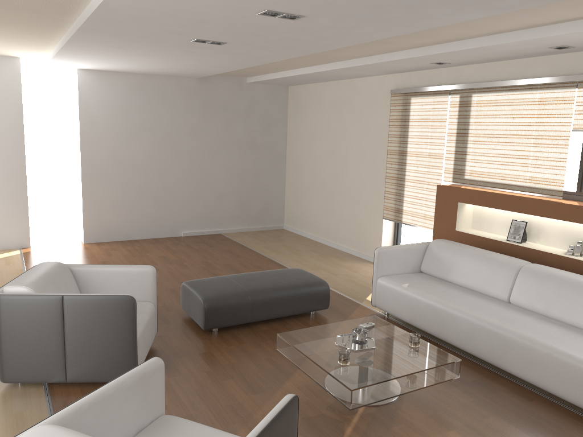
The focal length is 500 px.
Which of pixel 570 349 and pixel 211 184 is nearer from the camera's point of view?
pixel 570 349

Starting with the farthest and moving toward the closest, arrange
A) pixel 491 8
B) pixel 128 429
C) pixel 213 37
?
1. pixel 213 37
2. pixel 491 8
3. pixel 128 429

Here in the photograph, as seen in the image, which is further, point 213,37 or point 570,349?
point 213,37

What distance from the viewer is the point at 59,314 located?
10.7 feet

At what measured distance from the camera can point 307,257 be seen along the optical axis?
712 centimetres

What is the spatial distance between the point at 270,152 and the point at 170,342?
5138mm

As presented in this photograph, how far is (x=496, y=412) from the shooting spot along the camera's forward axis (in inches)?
128

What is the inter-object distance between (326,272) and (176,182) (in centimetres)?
308

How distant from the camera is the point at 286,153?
8.93 m

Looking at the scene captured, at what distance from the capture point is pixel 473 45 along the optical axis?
4.37 metres

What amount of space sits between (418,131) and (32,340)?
183 inches

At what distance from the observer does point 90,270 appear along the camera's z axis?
3937mm

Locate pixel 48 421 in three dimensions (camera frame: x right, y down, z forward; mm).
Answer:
(-899, 750, 1866)

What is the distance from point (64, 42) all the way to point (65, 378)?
10.9ft

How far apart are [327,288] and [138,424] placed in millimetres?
2754

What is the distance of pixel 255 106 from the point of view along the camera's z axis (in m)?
8.49

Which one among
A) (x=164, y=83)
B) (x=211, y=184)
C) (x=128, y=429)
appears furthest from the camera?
(x=211, y=184)

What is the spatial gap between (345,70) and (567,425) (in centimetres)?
455

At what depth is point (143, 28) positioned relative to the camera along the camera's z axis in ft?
13.2

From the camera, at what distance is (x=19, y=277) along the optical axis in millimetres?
3431

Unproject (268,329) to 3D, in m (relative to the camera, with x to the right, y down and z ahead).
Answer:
(-0.21, 0.99, 4.50)

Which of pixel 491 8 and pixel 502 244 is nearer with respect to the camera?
pixel 491 8

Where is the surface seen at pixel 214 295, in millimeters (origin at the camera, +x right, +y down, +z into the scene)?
(-662, 662, 4334)
